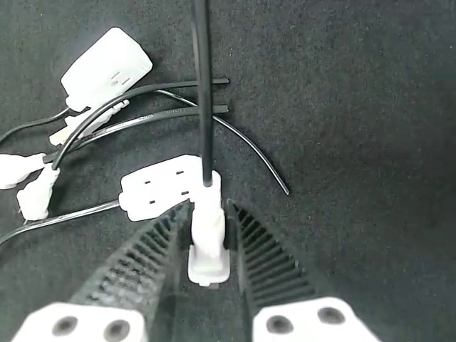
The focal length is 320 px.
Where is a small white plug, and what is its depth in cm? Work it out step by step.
Pixel: (33, 199)
Edges: (24, 188), (51, 195)
Size in pixels = sqrt((51 - 24)^2 + (195 - 188)^2) = 28 px
True size: about 1.8 cm
Depth = focal length * true size / size in pixels = 320 * 1.8 / 28 = 20.6 cm
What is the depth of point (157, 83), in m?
0.200
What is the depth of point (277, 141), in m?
0.188
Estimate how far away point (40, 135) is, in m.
0.225
